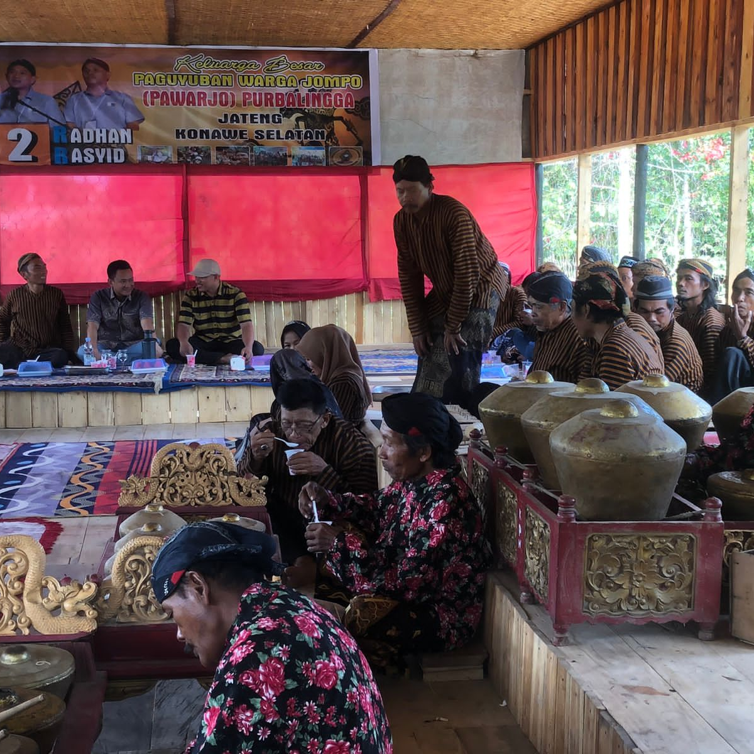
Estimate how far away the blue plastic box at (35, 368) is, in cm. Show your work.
Endpoints: (17, 370), (53, 369)
Real size: about 25.9 cm
Size in pixels = sqrt((53 - 17)^2 + (370 - 369)^2) = 36 px
Focal length: about 980 px
Depth = focal length * real size / size in pixels = 980 * 25.9 / 36 = 705.1 cm
